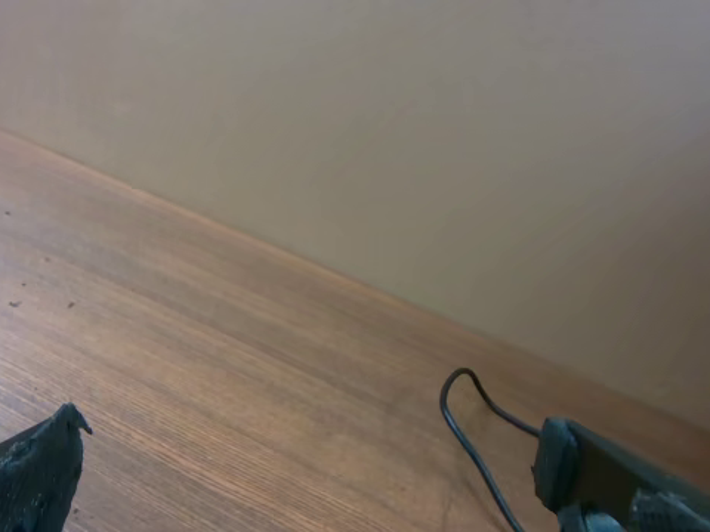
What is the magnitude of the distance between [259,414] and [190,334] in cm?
10.5

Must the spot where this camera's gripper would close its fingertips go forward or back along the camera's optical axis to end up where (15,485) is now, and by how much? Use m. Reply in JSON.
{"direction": "back", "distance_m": 0.024}

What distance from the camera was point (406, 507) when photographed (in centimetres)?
33.7

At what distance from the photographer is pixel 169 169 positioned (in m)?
0.649

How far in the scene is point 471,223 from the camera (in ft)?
1.969

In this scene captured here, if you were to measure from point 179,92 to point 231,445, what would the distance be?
0.477 meters

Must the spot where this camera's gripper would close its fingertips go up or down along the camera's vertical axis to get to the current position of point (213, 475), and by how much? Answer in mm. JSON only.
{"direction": "down", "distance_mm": 100}

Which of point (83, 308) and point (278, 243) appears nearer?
point (83, 308)

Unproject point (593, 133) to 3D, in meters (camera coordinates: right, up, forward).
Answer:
(0.260, 0.145, 0.545)

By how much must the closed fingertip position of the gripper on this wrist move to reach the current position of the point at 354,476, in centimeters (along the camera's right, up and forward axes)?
(0.7, -11.7, 25.1)

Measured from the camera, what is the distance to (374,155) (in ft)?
1.950

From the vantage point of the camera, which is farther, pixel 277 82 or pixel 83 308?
pixel 277 82

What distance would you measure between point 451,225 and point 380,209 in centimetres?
9.0

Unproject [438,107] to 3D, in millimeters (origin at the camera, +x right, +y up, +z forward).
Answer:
(96, 184, 564)

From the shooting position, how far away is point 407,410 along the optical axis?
0.438 metres

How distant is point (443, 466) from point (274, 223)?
0.382 m

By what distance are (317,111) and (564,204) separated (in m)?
0.312

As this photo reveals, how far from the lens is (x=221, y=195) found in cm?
64.7

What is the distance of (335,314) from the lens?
545 mm

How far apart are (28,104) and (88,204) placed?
0.237 m

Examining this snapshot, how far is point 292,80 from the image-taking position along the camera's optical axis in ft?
1.911

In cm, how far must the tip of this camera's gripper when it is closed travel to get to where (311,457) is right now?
27.3

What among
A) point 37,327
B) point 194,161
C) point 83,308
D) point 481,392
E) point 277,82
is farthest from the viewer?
point 194,161

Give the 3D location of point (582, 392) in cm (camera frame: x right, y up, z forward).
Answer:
(26.9, -15.1, 59.4)

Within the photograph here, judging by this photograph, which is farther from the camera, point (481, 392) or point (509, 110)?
point (509, 110)

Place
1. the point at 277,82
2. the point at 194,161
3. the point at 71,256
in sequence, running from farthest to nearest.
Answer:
the point at 194,161, the point at 277,82, the point at 71,256

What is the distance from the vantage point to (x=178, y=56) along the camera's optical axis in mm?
598
